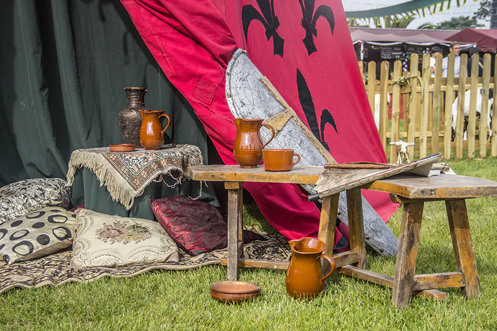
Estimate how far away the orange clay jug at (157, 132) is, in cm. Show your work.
Edge pixels: (154, 110), (154, 150)
Real span ≈ 27.4 cm
Span in pixels = 150 - 110 = 40 px
Focal length ≈ 470 px
Depth = focal length * real span / span in pixels = 470 * 27.4 / 40 = 321.9 cm
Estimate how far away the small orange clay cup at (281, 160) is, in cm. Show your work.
Edge pixels: (262, 159), (300, 159)
Real span ≈ 18.8 cm
Span in pixels = 300 - 262 = 38 px
Depth = focal length * real span / span in pixels = 470 * 18.8 / 38 = 232.5 cm
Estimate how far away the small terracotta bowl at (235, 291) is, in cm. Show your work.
Edge pixels: (210, 291), (260, 291)
Real span ≈ 23.8 cm
Span in pixels = 260 - 210 = 50 px
Depth = focal length * real span / span in pixels = 470 * 23.8 / 50 = 223.7 cm
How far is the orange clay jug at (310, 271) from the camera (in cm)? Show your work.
Edge pixels: (310, 237), (310, 298)
Real span ≈ 28.0 cm
Span in pixels = 298 - 237 = 61 px
Depth = focal length * real span / span in pixels = 470 * 28.0 / 61 = 215.7 cm
